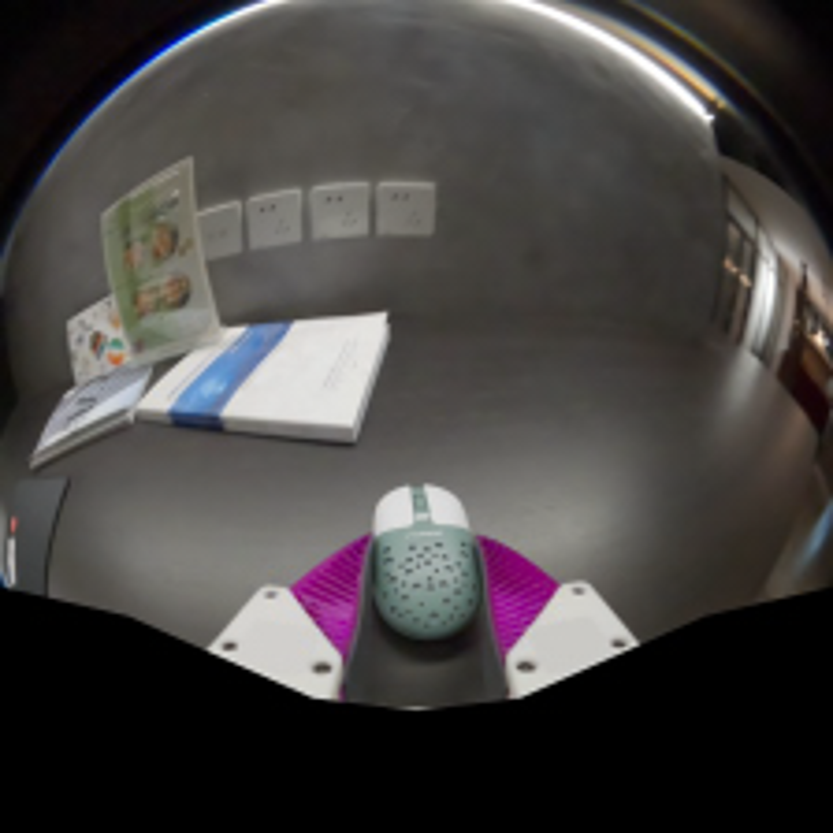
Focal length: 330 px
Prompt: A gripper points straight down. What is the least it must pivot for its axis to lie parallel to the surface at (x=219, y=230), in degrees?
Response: 1

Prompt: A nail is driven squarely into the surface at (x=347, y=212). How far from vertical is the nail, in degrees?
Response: 89

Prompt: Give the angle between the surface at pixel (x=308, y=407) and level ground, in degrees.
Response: 3

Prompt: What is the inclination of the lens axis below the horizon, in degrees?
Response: 38

